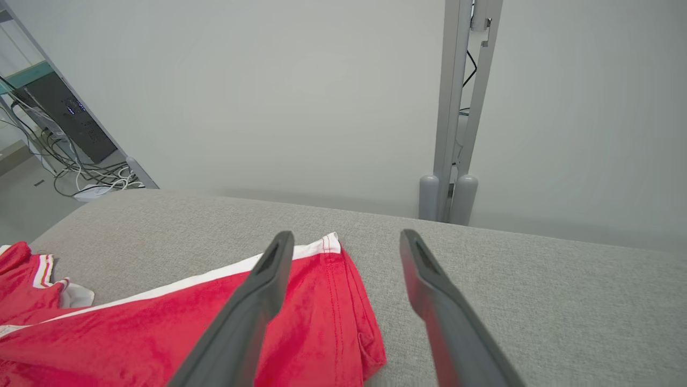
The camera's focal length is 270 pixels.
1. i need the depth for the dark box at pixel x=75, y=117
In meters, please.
1.140 meters
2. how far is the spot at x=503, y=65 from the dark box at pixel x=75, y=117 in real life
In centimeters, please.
165.0 centimeters
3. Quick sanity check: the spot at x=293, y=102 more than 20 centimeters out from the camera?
yes
